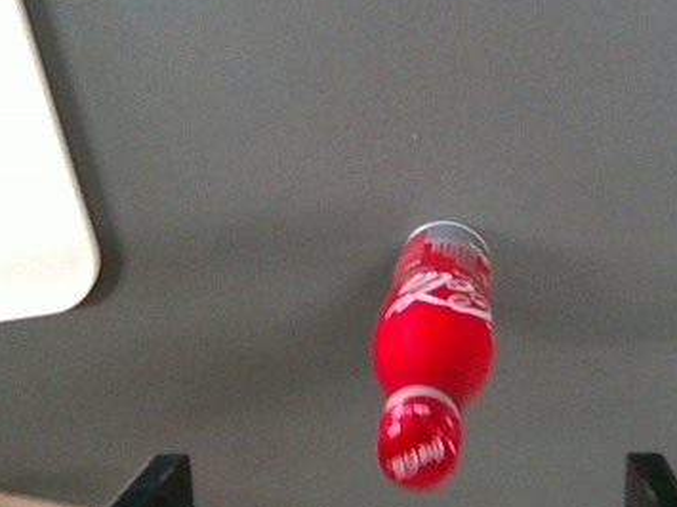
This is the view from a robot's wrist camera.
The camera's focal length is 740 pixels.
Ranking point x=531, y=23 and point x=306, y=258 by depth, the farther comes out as point x=306, y=258.
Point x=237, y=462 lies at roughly 460 mm from the camera.
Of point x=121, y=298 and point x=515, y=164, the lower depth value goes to point x=515, y=164.
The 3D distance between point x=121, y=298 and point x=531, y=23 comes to 272 mm.
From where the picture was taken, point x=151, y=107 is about 403 mm away.
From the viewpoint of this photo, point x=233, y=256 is 421 mm away.
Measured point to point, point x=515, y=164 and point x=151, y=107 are 195 mm apart.
